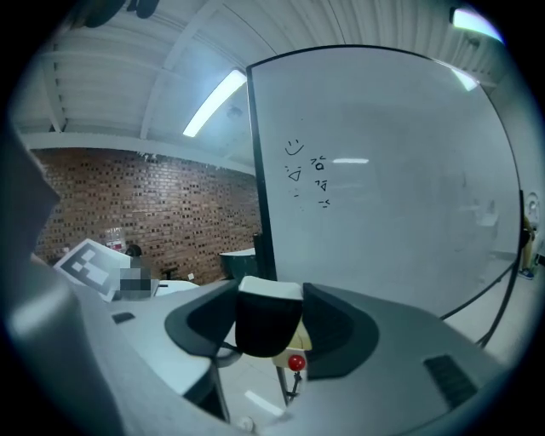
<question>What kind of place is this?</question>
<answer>An indoor room with a brick wall</answer>
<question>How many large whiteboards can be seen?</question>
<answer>There is one large whiteboard.</answer>
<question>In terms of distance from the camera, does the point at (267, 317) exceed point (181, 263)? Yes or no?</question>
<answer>no</answer>
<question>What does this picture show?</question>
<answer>A fisheye view past a gripper shows a large whiteboard with small doodled faces on it, with a brick wall to the left and a white ceiling with lights.</answer>
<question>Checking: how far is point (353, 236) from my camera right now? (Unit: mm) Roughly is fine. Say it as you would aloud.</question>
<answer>two hundred twenty-two millimetres</answer>
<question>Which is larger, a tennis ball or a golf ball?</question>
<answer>A tennis ball</answer>
